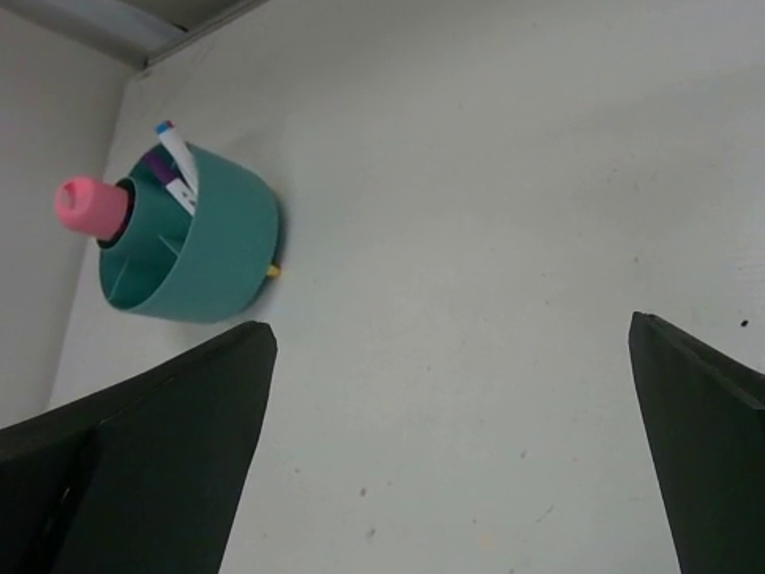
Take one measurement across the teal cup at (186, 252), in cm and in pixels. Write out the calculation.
True span ≈ 13.5 cm
Endpoints: (166, 319), (216, 155)
Apparent span = sqrt((216 - 166)^2 + (319 - 155)^2) = 171 px
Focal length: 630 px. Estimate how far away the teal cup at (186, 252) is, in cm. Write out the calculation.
Distance from the camera = focal length * true span / apparent span = 630 * 13.5 / 171 = 49.7 cm
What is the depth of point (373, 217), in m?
0.490
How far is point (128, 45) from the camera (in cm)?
88.7
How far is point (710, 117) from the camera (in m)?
0.350
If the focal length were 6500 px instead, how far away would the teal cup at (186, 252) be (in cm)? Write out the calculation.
Distance from the camera = focal length * true span / apparent span = 6500 * 13.5 / 171 = 513.2 cm
